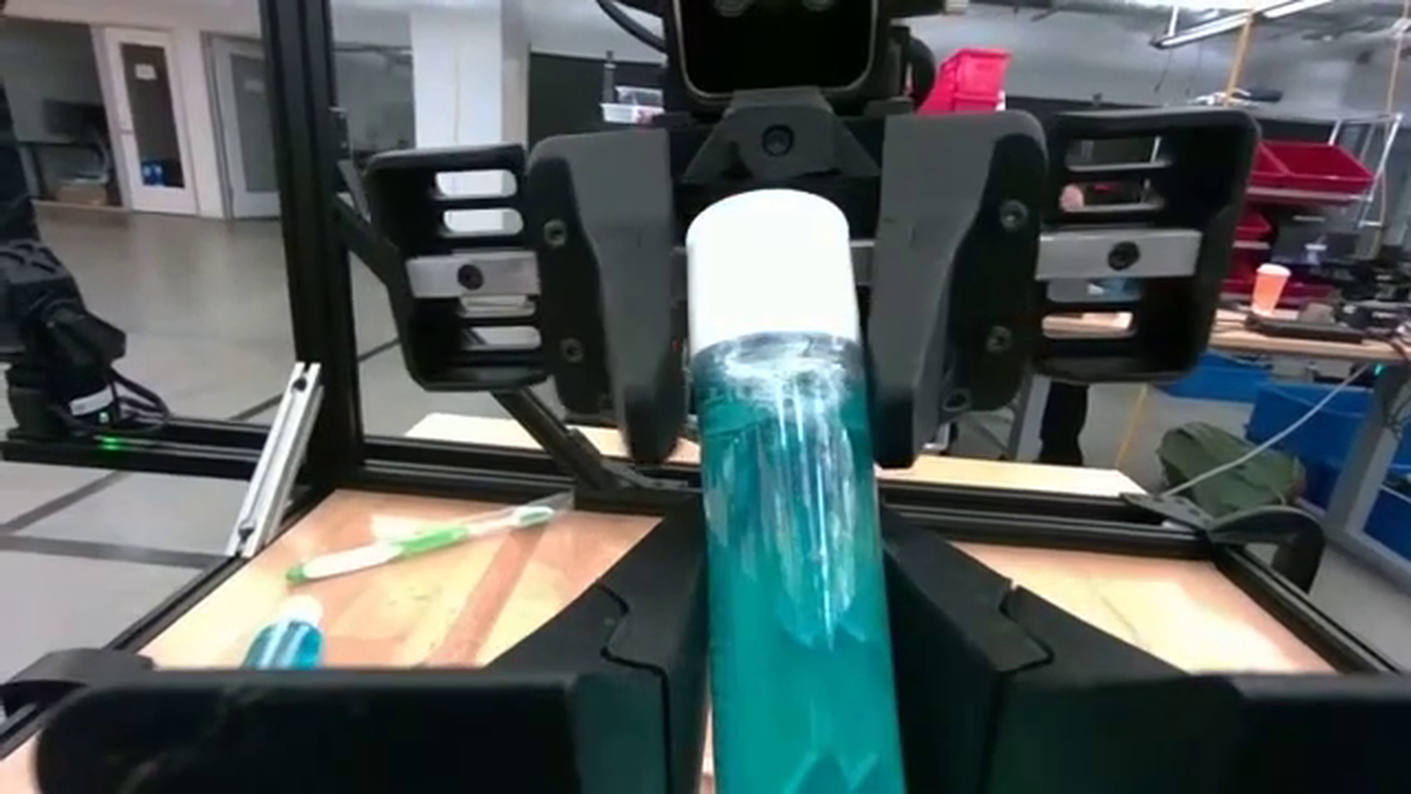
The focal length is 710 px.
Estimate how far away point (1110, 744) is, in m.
0.045
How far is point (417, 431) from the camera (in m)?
0.701
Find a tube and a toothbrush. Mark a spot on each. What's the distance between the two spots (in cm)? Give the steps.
Tube: pixel (805, 737), depth ≈ 7.1 cm
Toothbrush: pixel (349, 561), depth ≈ 47.9 cm
Difference in the image plane ≈ 26.5 cm
Depth difference = 47.9 - 7.1 = 40.8 cm
Total distance = √(difference in the image plane² + depth difference²) = √(26.5² + 40.8²) = 48.7 cm
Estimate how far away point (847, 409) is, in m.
0.085
